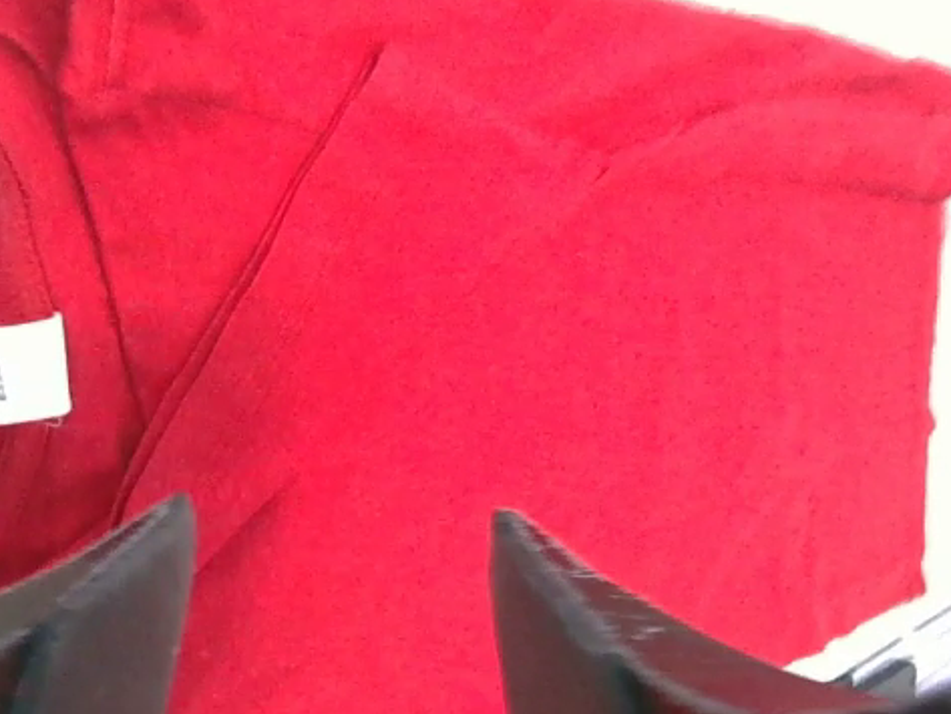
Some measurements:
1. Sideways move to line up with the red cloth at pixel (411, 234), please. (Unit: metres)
Just about 0.018 metres to the right.
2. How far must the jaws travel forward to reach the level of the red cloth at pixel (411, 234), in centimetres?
I'd say 15.2 centimetres.
